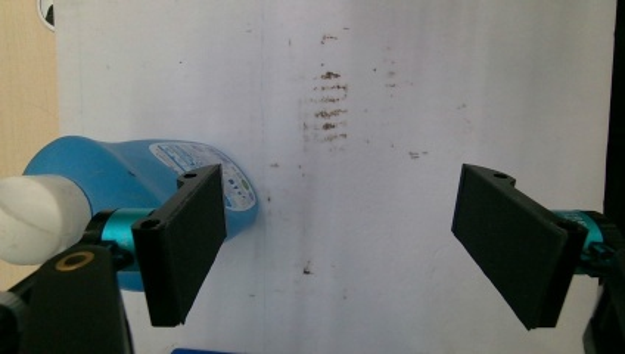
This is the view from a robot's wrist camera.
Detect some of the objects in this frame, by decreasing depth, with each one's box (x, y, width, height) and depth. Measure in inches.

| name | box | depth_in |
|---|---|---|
| blue object | [24, 136, 234, 103] | 5.8 |
| blue plastic bottle | [0, 136, 258, 128] | 5.0 |

